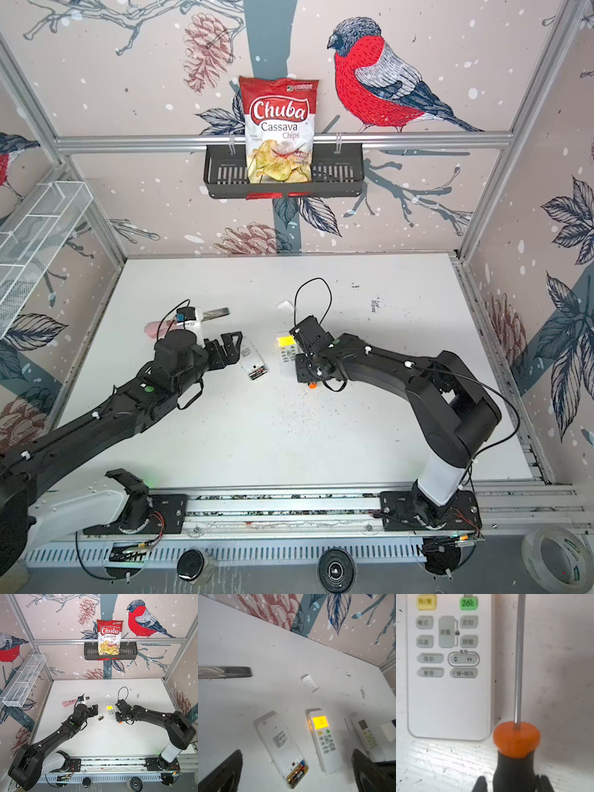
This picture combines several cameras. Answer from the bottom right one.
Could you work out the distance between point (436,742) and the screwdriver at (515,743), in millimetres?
Approx. 79 millimetres.
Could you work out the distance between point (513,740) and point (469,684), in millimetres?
Approx. 47 millimetres.
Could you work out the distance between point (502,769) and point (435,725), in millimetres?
Approx. 58 millimetres.
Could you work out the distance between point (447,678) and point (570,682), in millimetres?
Approx. 73 millimetres.
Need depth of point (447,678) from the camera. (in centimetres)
Approx. 12.2 centimetres.
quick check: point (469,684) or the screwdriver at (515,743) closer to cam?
The screwdriver at (515,743).
